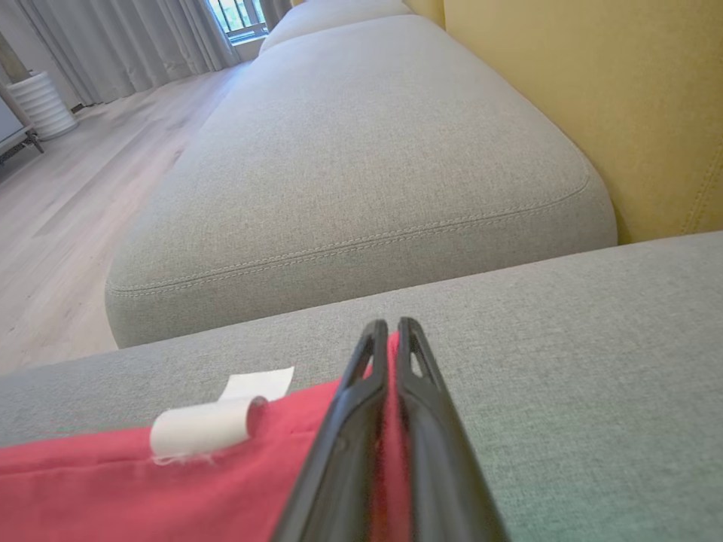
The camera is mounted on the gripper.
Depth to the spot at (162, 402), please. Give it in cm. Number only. 20.4
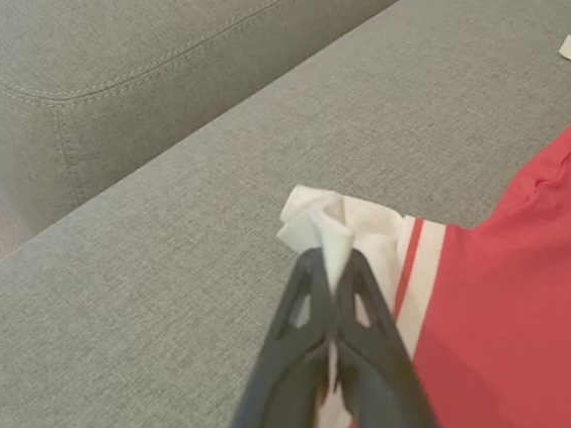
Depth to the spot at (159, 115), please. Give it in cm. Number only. 39.7
